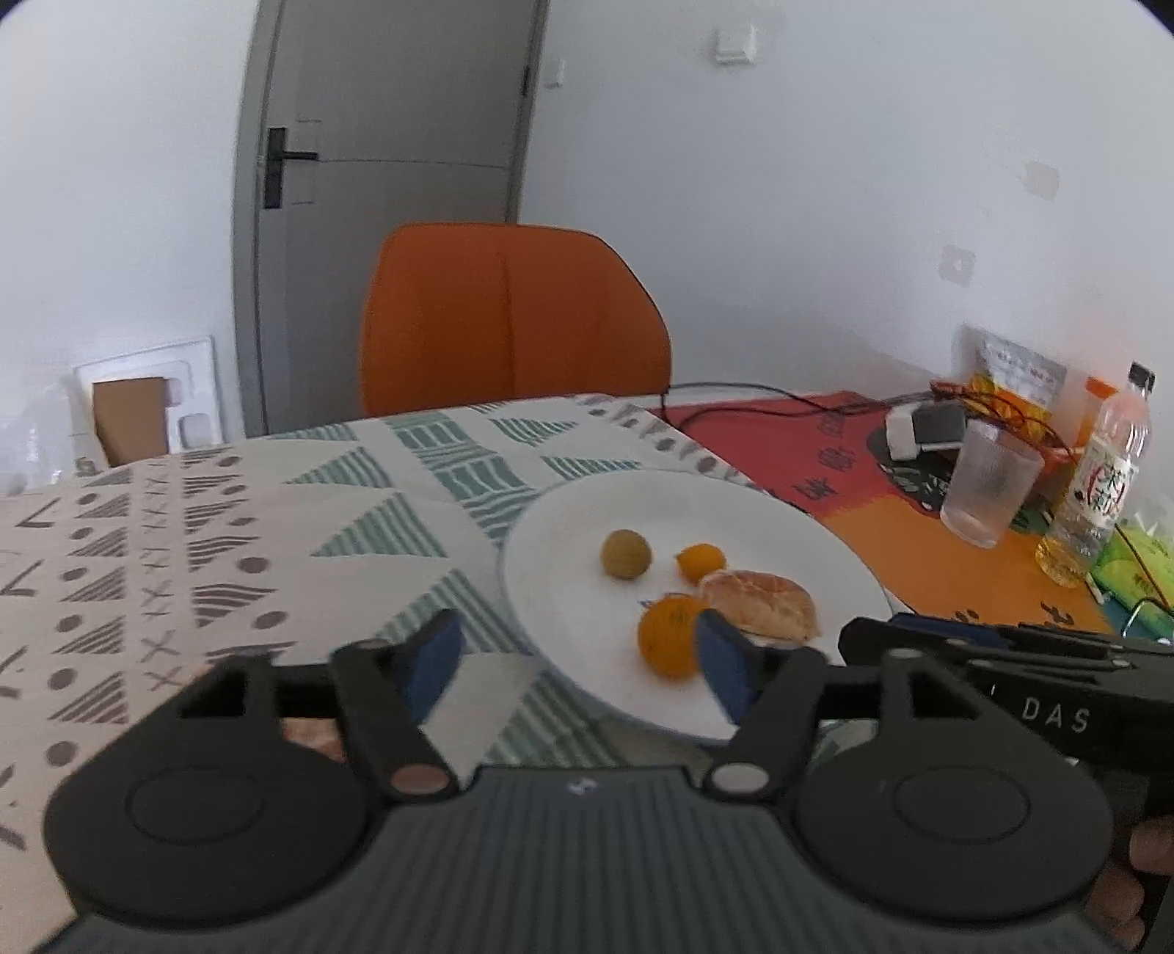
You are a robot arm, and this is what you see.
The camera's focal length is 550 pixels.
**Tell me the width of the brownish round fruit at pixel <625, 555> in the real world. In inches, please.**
Approx. 1.1 in.

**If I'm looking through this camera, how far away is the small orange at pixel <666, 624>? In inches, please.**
Approx. 9.2 in.

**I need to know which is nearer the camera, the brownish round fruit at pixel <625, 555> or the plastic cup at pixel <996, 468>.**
The brownish round fruit.

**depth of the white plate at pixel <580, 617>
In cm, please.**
Approx. 26.5 cm.

